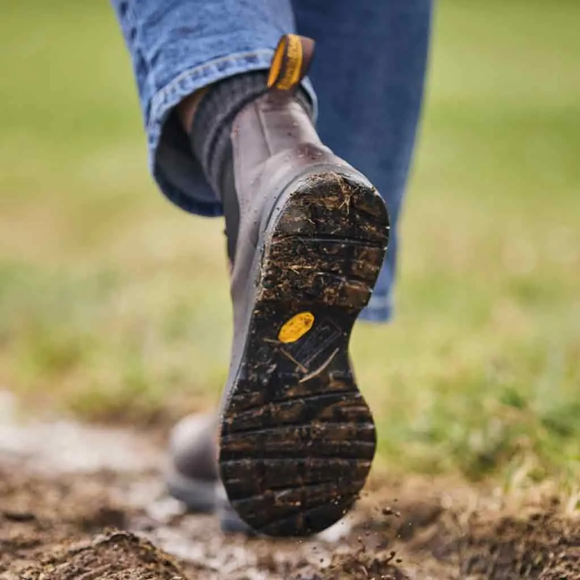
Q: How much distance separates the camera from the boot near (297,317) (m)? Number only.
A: 0.989
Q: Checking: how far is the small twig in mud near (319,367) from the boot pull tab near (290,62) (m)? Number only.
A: 0.219
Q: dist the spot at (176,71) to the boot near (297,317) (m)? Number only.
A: 0.202
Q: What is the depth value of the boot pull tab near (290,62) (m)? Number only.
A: 1.043
